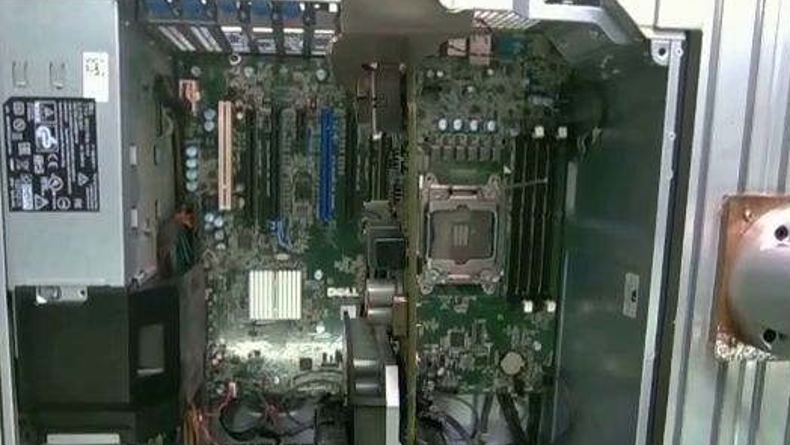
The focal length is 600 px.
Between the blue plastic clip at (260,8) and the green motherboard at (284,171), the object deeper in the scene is the green motherboard.
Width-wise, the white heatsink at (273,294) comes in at 4.3 cm.
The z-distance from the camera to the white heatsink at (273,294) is 49.9 cm.
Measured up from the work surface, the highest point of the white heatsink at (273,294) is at 2.5 cm.
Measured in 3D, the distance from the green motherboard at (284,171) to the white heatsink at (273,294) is 10.3 cm.
